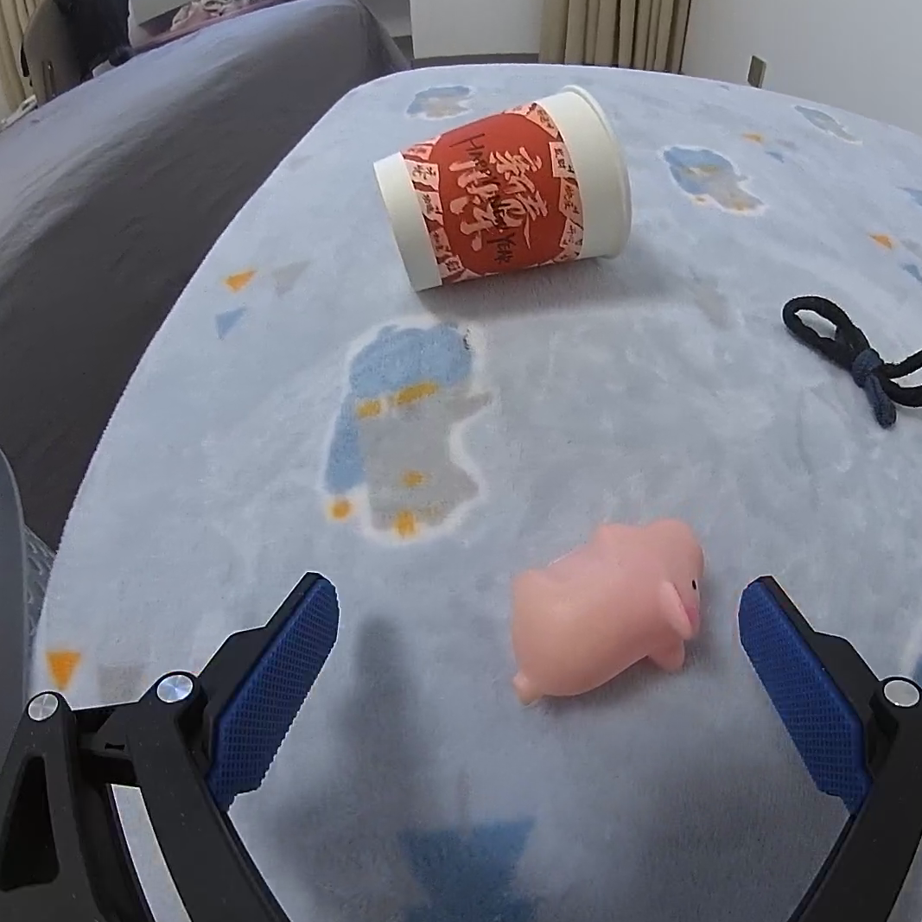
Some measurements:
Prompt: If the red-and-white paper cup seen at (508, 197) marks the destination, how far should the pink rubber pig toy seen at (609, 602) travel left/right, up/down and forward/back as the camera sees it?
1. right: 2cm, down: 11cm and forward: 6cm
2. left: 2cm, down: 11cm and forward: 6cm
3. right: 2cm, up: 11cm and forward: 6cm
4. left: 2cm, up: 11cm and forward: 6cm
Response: 4

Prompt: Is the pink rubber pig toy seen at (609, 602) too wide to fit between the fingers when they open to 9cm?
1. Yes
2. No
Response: 2

